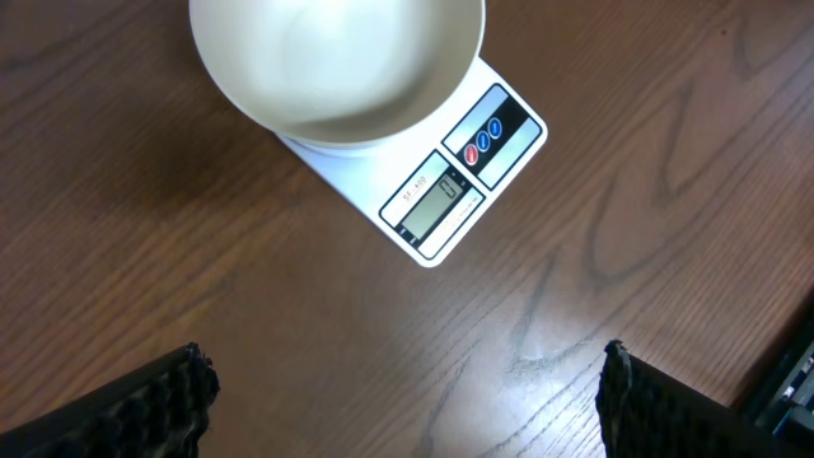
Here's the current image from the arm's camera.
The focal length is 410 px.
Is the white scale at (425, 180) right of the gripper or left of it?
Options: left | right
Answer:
right
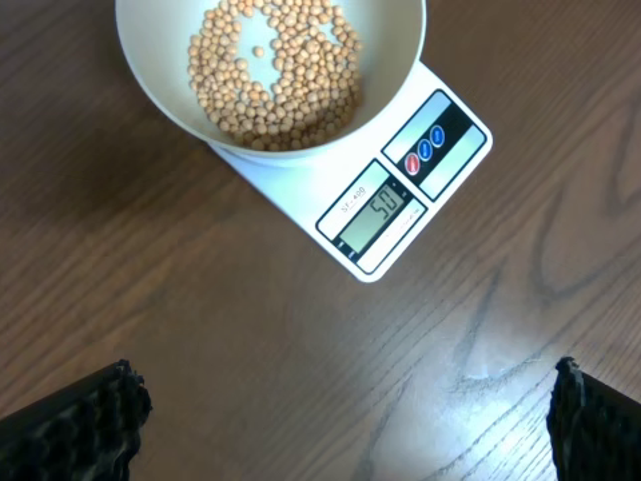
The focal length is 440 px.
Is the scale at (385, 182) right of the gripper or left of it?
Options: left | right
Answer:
right
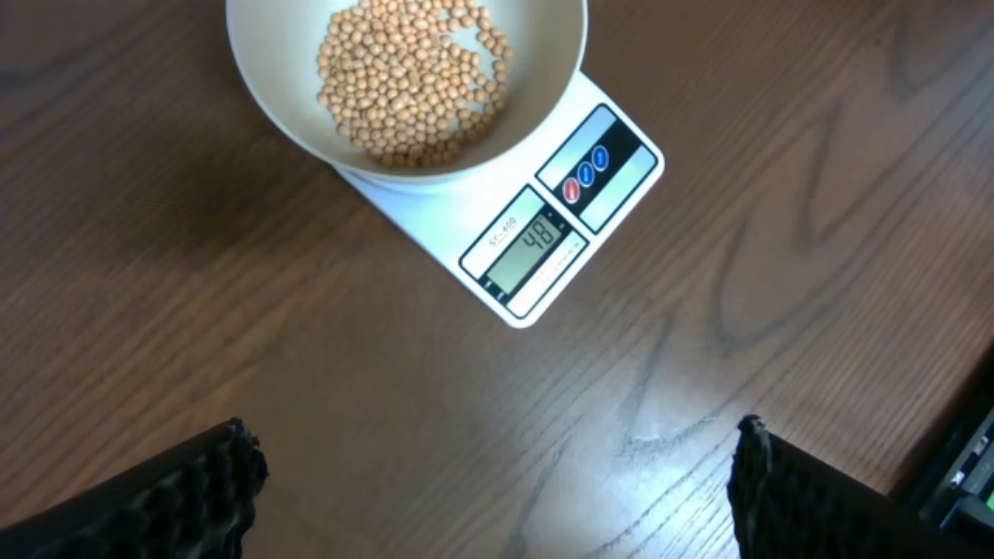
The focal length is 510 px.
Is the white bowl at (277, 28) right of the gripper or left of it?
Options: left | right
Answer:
left
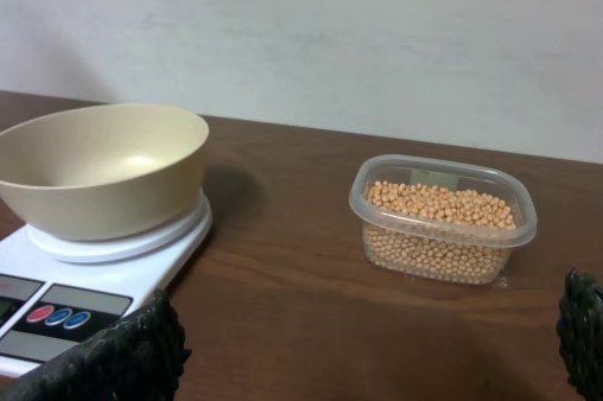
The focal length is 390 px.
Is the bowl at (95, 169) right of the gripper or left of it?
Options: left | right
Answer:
left
